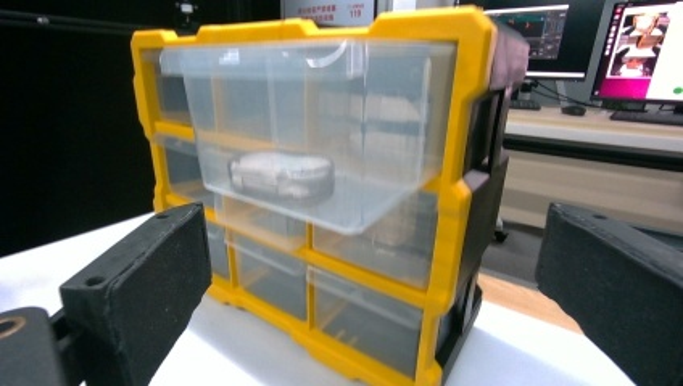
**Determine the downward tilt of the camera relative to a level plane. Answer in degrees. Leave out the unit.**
18

